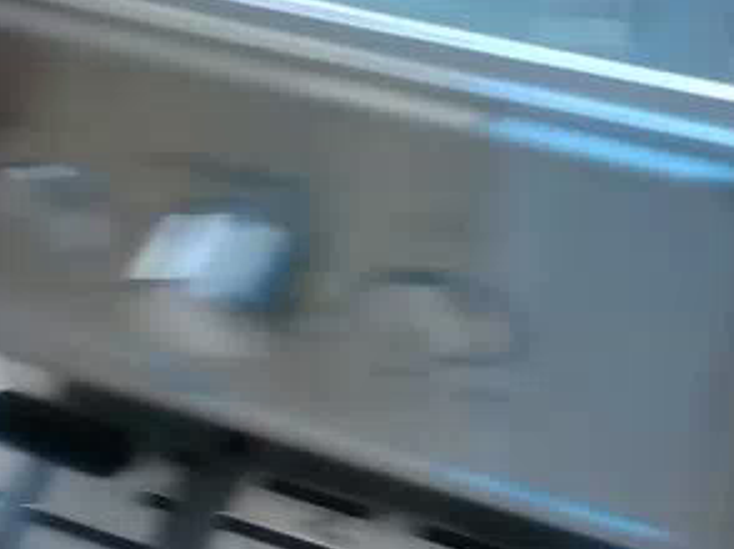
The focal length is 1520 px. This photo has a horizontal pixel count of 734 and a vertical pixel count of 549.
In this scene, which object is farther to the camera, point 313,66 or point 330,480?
point 330,480

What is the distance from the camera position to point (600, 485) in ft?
0.748

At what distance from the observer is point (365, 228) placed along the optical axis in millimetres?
209

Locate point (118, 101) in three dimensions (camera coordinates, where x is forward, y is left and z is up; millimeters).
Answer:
(209, 34, 24)

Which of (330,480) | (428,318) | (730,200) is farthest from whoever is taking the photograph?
(330,480)

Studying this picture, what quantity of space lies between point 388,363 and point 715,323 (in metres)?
0.052

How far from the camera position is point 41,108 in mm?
216

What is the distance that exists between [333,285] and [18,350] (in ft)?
0.252

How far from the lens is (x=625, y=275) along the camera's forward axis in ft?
0.646

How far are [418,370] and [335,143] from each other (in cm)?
4.4

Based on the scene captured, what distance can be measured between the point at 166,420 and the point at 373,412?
235 mm

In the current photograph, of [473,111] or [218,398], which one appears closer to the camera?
[473,111]

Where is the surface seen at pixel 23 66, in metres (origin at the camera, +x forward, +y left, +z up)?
(0.212, 0.048, 0.029)

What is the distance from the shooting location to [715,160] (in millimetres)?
178

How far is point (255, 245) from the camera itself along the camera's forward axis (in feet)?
0.710

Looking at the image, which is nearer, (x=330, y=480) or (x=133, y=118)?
(x=133, y=118)

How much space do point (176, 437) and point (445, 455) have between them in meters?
0.232

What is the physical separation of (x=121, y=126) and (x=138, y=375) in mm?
58

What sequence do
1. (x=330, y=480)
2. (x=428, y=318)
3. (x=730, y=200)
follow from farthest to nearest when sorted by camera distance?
(x=330, y=480)
(x=428, y=318)
(x=730, y=200)

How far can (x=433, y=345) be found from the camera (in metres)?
0.221

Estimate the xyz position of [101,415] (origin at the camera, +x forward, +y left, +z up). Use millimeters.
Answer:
(467, 82, -44)

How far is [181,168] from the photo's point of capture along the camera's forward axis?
0.215 metres

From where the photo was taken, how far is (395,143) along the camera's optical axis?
0.638 feet
